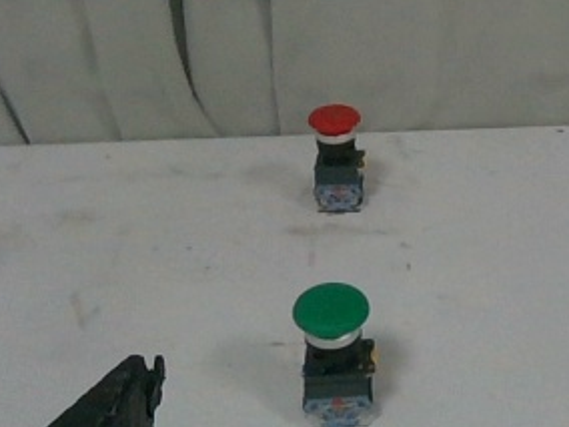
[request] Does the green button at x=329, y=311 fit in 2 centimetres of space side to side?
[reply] no
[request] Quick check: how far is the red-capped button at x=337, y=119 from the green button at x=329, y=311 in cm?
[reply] 21.2 centimetres
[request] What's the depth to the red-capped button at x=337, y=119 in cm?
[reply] 57.6 centimetres
